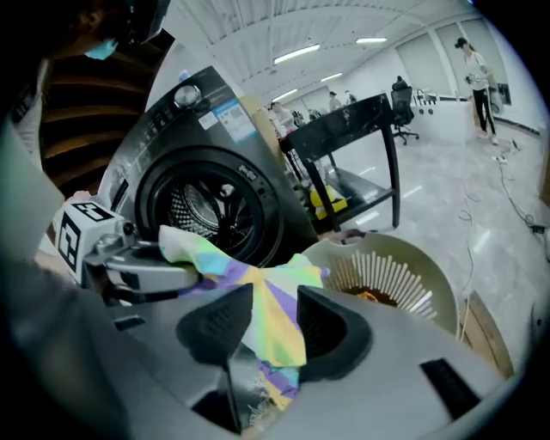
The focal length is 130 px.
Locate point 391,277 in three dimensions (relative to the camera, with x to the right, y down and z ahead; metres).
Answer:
(0.294, 0.148, 0.254)

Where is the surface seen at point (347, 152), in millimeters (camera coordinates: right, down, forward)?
(1445, -1401, 2313)

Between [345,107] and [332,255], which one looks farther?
[345,107]

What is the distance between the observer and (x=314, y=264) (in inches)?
12.66

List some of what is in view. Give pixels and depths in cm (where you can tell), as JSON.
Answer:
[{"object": "cloth", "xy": [266, 309]}, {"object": "black table", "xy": [353, 119], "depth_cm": 39.1}]

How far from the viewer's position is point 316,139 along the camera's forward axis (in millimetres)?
439

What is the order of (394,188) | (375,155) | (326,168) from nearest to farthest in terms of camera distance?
(394,188), (326,168), (375,155)

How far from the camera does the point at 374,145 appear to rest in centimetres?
201.3

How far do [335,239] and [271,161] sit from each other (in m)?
0.27

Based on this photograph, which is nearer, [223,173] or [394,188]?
[223,173]

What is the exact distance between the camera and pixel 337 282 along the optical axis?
0.37 metres

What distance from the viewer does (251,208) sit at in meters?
0.39

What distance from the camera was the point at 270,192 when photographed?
14.56 inches

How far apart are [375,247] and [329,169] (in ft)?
3.90

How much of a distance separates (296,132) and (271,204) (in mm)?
294

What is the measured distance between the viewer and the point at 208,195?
748mm

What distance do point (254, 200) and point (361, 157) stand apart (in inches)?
96.84

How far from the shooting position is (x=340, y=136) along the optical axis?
42.9cm
